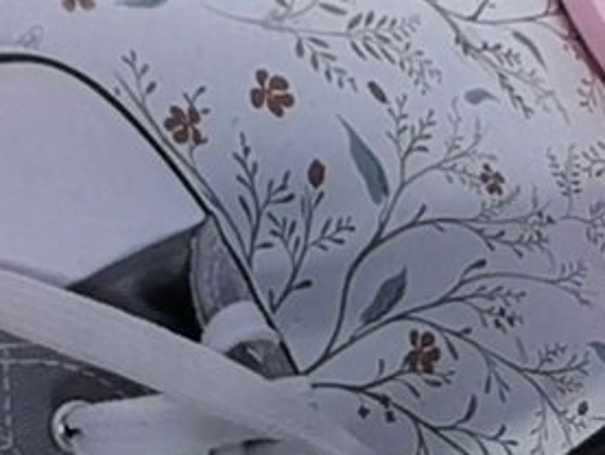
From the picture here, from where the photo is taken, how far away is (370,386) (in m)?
0.22

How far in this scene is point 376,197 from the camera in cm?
24.7

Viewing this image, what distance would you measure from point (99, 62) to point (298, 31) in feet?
0.25

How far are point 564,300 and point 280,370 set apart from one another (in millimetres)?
198

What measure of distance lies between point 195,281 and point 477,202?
166 millimetres

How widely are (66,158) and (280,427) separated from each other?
0.07 meters

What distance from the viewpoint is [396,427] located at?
219 millimetres

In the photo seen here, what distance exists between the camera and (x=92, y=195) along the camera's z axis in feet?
0.45

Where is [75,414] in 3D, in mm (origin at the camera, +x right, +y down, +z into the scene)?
(-38, 29, 115)

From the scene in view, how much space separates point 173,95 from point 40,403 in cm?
11.6

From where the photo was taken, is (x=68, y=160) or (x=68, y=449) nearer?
(x=68, y=449)

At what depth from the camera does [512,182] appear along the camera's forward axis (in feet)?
0.98

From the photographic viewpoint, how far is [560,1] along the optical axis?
387 mm

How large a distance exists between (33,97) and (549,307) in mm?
220

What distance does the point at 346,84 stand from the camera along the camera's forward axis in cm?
25.6

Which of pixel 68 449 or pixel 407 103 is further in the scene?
pixel 407 103

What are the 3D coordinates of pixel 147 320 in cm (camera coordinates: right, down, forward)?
(-2.8, 1.6, 13.1)

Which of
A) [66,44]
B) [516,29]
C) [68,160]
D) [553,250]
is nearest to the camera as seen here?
[68,160]

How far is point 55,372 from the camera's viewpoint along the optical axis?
0.12 meters

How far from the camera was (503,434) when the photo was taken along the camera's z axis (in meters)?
0.25

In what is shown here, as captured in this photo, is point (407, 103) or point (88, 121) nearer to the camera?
point (88, 121)

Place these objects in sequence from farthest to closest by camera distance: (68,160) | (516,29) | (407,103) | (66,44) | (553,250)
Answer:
(516,29)
(553,250)
(407,103)
(66,44)
(68,160)

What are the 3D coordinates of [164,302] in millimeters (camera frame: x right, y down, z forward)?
(-25, 13, 135)
